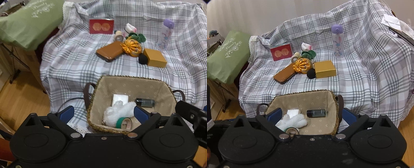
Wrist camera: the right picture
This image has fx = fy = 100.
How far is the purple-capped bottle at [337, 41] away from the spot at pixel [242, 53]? 22.7 inches
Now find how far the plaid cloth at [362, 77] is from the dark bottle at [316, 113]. 8.8 inches
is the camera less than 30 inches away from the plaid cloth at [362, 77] Yep
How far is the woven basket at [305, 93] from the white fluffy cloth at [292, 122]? 4.5 inches
